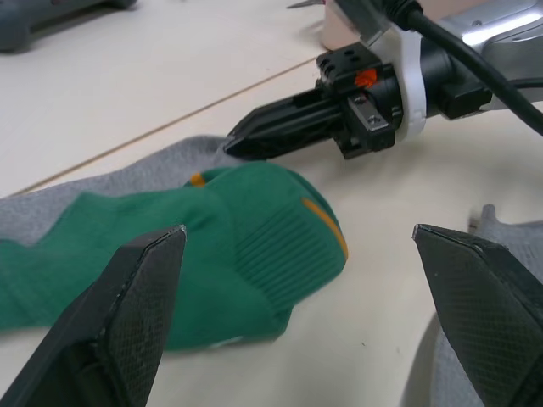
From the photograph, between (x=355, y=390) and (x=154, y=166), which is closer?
(x=355, y=390)

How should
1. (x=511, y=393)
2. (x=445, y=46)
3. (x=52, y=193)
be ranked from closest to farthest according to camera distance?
(x=511, y=393) < (x=445, y=46) < (x=52, y=193)

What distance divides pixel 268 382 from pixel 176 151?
139 millimetres

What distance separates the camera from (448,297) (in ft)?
0.28

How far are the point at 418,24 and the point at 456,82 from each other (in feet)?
0.20

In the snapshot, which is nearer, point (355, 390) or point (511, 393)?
point (511, 393)

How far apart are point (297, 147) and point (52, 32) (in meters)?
0.35

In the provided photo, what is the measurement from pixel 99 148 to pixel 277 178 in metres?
0.15

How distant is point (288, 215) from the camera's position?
0.17 metres

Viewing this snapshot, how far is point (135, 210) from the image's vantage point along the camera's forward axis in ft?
0.53

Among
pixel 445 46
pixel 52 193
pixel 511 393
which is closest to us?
pixel 511 393

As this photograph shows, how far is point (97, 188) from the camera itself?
0.19 metres

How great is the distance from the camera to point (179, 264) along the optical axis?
95 millimetres

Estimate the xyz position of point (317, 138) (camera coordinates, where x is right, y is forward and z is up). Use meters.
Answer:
(0.030, 0.215, 0.042)

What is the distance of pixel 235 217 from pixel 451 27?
167mm

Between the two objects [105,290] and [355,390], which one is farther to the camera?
[355,390]

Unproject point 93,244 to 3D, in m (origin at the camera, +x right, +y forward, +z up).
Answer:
(-0.085, 0.159, -0.020)

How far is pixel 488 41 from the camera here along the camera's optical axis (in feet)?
0.61

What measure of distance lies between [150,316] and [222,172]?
0.13 meters

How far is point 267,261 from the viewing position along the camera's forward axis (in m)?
0.16

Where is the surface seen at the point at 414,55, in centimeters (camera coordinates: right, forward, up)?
(7.7, 17.7, 7.9)

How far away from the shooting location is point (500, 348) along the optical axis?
6.6cm

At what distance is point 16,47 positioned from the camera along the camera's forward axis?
337mm
